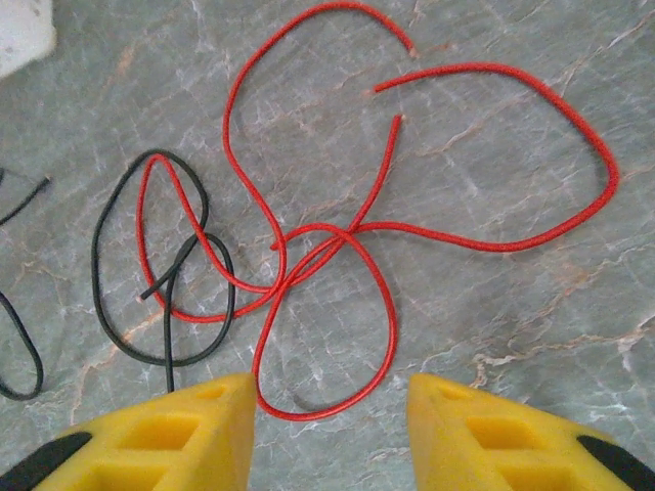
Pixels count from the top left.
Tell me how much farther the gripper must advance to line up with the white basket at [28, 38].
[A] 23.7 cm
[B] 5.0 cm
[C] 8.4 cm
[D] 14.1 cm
[A] 23.7 cm

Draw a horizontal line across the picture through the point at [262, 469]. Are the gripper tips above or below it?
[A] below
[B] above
[B] above

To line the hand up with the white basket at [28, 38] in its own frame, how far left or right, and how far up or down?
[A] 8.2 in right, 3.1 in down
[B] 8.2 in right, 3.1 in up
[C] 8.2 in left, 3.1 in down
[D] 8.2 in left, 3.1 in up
[D] 8.2 in left, 3.1 in up

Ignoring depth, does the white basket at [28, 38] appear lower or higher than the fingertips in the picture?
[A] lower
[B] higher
[B] higher

